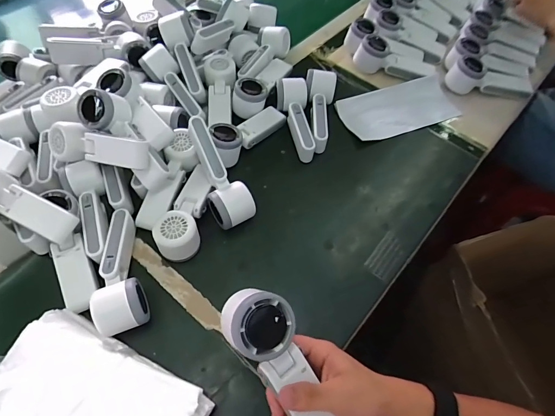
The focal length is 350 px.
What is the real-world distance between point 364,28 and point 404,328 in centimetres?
72.0

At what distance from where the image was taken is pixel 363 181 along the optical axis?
0.61 meters

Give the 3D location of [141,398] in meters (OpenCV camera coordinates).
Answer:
(-0.145, 0.204, 0.377)

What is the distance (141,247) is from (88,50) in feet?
1.24

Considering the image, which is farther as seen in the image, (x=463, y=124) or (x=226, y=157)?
(x=463, y=124)

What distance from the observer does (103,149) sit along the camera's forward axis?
49.2 cm

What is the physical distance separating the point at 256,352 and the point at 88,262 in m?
0.29

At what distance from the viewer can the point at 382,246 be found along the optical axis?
529mm

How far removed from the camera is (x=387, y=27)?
730mm

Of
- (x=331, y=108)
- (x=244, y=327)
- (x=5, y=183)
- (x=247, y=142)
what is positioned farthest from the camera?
(x=331, y=108)

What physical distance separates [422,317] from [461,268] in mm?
220

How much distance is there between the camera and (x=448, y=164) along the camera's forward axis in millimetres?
574

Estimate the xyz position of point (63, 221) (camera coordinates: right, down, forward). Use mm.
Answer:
(-269, 17, 444)

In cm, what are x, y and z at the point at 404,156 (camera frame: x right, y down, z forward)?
(21.6, -8.7, 60.0)

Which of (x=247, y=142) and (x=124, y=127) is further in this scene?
(x=247, y=142)

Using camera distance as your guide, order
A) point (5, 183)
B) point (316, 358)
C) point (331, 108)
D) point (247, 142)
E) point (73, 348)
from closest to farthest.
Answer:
point (316, 358) < point (73, 348) < point (5, 183) < point (247, 142) < point (331, 108)

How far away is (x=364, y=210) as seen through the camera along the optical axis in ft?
1.79

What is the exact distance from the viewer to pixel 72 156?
507 millimetres

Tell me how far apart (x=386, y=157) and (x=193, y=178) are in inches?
12.98

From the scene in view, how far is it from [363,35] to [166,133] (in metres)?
0.43

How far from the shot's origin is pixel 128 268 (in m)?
0.48

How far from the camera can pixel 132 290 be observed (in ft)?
1.39

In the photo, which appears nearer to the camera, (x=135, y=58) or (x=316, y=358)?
(x=316, y=358)
